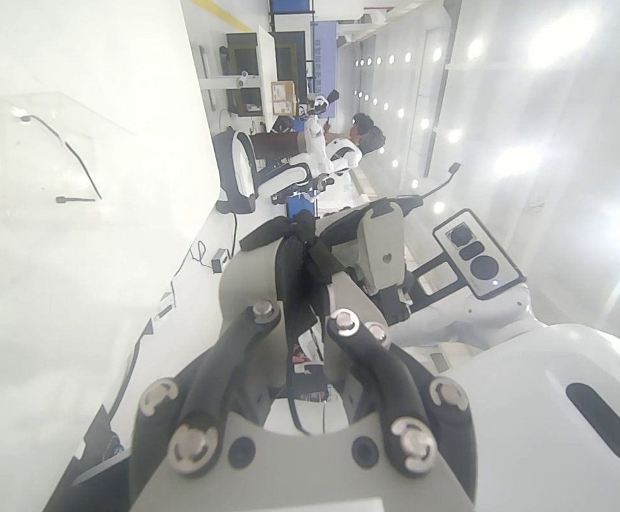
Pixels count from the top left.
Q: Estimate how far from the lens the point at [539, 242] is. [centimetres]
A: 398.2 centimetres
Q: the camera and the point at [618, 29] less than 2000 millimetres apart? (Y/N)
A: N
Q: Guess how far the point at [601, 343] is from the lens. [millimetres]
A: 322 millimetres
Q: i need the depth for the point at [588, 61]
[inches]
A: 130.1 inches
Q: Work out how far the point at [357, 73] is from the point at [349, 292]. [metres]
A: 7.428 metres
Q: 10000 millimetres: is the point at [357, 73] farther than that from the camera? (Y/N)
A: N
